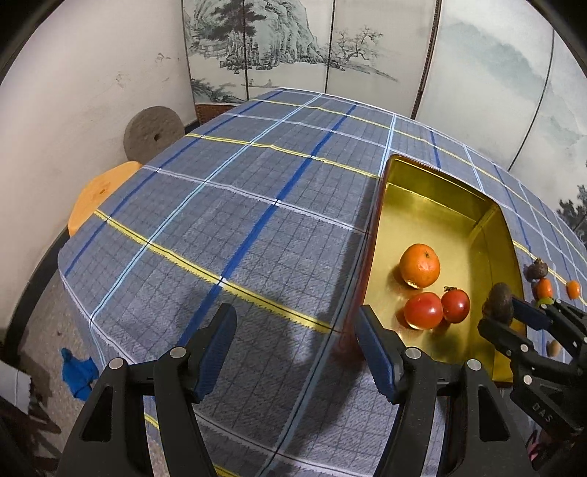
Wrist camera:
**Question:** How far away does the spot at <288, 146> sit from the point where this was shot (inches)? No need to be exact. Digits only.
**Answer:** 13

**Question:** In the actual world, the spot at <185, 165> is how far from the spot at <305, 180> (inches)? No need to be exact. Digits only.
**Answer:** 7

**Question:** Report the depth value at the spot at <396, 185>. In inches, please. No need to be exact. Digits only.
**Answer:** 11

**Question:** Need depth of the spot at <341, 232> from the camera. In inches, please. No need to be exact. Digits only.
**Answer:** 9

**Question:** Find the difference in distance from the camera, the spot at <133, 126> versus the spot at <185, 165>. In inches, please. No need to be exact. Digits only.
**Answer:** 27

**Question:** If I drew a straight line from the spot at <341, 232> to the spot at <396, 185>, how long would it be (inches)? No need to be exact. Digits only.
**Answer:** 5

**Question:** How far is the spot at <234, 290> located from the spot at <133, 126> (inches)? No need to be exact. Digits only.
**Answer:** 57

